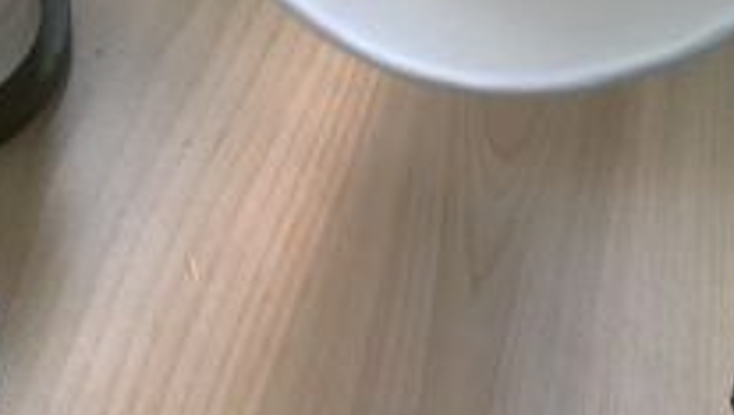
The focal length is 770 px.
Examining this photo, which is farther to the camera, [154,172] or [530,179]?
[530,179]

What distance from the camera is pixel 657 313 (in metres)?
0.244

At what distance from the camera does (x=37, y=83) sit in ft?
0.694

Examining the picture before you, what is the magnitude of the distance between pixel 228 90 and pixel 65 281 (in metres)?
0.080

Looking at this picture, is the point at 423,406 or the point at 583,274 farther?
the point at 583,274

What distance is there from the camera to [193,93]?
0.236 metres

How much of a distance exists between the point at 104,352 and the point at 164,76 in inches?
3.56

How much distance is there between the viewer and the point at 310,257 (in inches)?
8.69

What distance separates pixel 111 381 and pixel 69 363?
0.039 feet

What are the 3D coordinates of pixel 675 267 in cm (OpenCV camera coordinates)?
(9.7, 1.9, 25.5)

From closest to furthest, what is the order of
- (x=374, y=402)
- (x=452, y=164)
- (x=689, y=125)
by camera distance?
(x=374, y=402), (x=452, y=164), (x=689, y=125)

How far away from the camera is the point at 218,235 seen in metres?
0.216

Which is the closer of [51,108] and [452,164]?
[51,108]

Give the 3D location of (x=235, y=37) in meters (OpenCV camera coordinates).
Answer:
(-0.043, -0.055, 0.251)

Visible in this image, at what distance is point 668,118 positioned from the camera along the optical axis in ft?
0.934

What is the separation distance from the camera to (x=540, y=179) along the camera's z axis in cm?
25.7

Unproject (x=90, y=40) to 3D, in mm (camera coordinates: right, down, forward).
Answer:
(-86, -52, 235)

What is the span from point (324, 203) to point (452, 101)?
6.2 centimetres

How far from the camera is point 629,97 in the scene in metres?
0.284

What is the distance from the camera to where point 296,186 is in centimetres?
23.0

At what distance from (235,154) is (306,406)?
0.078m

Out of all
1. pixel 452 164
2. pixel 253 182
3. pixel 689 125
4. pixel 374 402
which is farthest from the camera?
pixel 689 125

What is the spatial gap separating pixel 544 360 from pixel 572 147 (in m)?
0.078
